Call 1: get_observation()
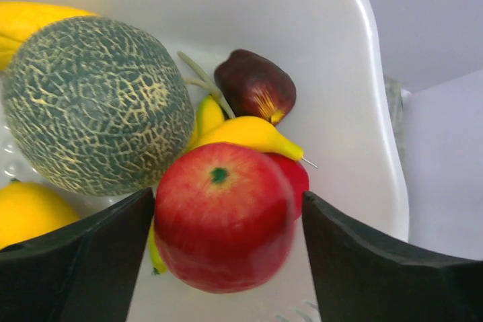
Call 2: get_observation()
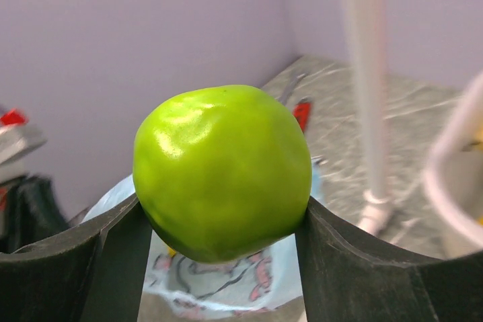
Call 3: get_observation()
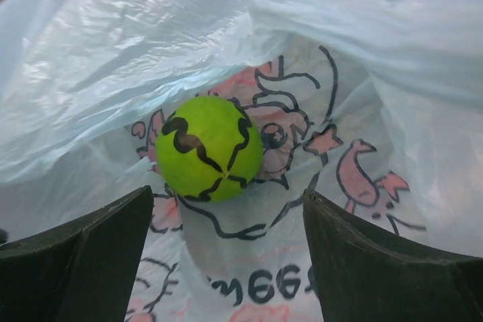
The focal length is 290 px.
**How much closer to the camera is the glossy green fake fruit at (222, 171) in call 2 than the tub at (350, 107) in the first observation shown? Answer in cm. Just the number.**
16.4

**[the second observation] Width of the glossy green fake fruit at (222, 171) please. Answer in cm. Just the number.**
6.9

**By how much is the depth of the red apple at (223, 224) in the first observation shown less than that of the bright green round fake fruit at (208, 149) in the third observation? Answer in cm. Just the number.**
6.9

